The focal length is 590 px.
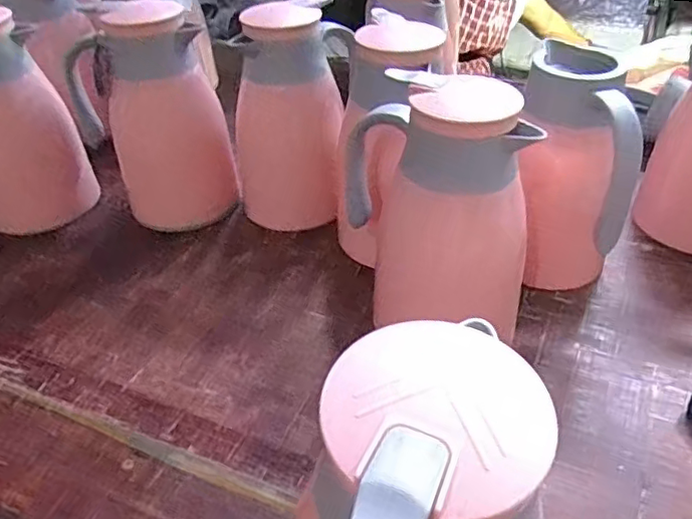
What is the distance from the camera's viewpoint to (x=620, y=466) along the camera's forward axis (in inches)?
18.63

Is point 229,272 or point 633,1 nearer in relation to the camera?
point 229,272

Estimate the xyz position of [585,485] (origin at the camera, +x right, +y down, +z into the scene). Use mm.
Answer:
(186, 176, 461)

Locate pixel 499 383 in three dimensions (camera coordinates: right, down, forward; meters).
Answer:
(0.059, 0.047, 0.226)

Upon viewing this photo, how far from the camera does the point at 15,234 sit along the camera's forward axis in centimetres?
76.1

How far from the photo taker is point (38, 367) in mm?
574

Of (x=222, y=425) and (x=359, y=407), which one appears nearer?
(x=359, y=407)

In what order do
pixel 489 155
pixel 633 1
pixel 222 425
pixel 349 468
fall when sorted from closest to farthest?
1. pixel 349 468
2. pixel 489 155
3. pixel 222 425
4. pixel 633 1

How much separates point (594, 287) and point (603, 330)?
0.236ft

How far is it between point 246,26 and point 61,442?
0.433 m

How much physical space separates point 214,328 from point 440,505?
0.443 metres

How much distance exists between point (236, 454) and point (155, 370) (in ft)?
0.415

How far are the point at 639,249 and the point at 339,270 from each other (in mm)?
353

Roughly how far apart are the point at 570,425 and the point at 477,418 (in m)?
0.334

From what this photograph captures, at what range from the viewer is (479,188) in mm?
477

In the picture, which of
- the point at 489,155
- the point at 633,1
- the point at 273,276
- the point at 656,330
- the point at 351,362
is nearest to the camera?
the point at 351,362

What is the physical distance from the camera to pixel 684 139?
0.638 m

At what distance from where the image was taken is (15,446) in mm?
511

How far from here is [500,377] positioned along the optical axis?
0.748 ft

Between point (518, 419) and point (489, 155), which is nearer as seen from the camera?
point (518, 419)

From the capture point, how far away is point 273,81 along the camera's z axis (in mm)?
651

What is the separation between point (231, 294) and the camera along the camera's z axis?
64.1 centimetres

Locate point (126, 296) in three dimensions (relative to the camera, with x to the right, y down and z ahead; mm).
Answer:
(-240, 40, 650)
